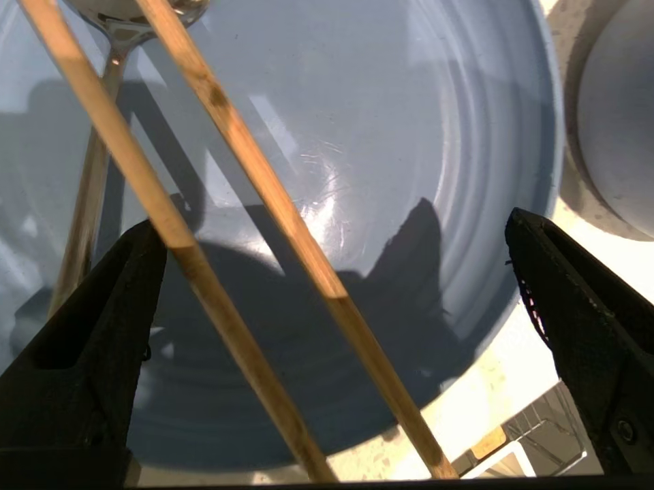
Operator: Is pixel [146, 391] in excess of 3 inches from the lens? Answer yes or no.
Robot: Yes
Operator: Distance of pixel [552, 109] from the lens? Tell me briefly.
Robot: Close to 5.9 inches.
Operator: Pixel [270, 222] is how far from the camera? Tell me briefly.
Robot: About 6.3 inches.
Operator: Of pixel [248, 220] and pixel [174, 469], which lies nearer to the camera? Answer in a sentence.
Robot: Pretty sure it's pixel [174, 469].
